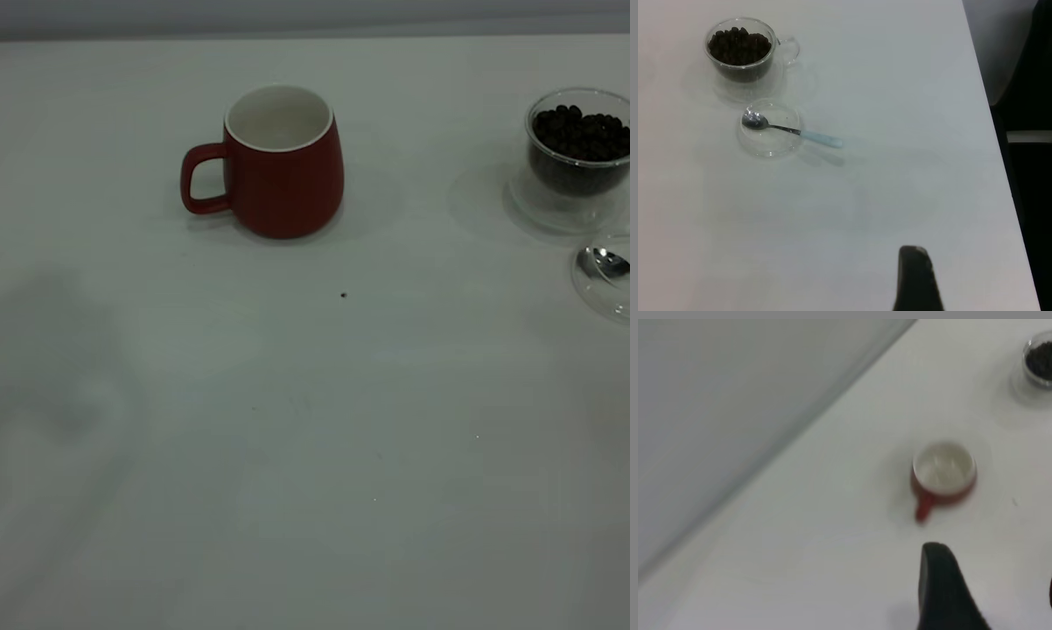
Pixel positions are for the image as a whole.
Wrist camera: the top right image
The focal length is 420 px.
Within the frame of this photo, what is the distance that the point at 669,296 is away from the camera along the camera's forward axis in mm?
434

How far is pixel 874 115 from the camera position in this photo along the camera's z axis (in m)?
0.574

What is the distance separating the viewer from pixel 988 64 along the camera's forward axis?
3.349 feet

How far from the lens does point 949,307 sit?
451 mm

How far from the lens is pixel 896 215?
0.501 metres

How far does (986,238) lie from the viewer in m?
0.494

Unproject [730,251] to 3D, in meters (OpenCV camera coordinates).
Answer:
(-0.126, 0.106, 0.464)

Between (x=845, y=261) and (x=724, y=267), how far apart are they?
0.429 feet

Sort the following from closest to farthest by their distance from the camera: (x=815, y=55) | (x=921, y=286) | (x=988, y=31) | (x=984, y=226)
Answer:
(x=921, y=286), (x=984, y=226), (x=815, y=55), (x=988, y=31)

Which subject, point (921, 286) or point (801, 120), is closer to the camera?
point (921, 286)

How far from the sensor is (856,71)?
24.10 inches

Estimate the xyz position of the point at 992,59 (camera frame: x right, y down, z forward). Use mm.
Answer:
(347, -224, 1009)

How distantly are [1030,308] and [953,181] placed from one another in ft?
0.535

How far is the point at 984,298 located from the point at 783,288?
8.48 inches

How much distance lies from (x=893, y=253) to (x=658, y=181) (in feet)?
0.942

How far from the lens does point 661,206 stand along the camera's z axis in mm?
484

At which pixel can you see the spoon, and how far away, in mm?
(790, 130), 550 mm

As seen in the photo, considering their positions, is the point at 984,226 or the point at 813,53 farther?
the point at 813,53
